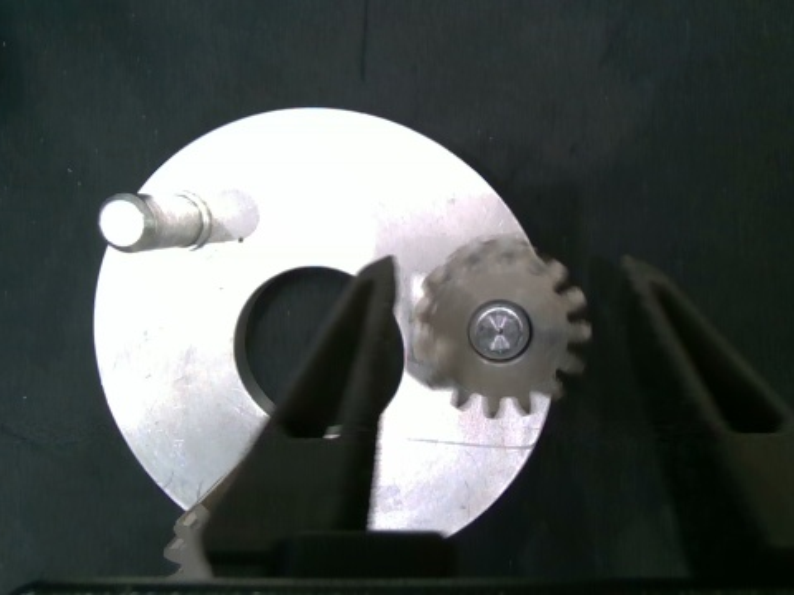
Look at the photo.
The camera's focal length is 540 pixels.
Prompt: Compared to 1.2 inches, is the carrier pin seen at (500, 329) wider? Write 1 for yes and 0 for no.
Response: 0

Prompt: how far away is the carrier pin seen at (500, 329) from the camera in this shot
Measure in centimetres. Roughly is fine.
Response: 11 centimetres

